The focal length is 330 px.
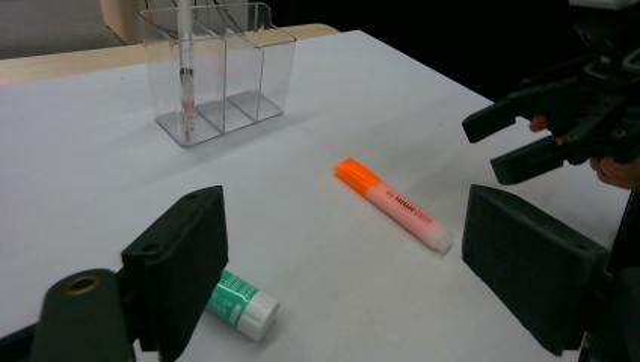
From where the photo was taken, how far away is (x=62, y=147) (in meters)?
0.274

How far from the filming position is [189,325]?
72 millimetres

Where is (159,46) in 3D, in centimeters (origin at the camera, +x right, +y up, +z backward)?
(-12.7, 10.7, -25.8)

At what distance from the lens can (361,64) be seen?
0.532 meters

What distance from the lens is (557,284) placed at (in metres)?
0.067

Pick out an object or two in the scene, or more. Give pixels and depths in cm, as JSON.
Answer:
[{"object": "half-hidden green glue stick", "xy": [240, 302], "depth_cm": 18.8}]

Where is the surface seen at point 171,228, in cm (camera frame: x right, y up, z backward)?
(-3.2, -1.0, -7.1)

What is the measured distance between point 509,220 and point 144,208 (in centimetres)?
24.5

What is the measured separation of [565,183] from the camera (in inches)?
15.66

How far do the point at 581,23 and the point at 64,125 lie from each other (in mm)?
429

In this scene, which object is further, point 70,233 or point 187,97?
point 187,97

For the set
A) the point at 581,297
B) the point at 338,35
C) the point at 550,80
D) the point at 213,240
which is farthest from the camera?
the point at 338,35

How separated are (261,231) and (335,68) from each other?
33.0 cm

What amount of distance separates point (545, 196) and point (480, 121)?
0.160 m

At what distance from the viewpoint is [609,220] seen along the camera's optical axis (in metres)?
0.361

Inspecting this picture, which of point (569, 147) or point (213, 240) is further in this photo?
point (569, 147)

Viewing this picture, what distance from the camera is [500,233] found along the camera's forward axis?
3.22 inches

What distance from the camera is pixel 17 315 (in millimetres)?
179
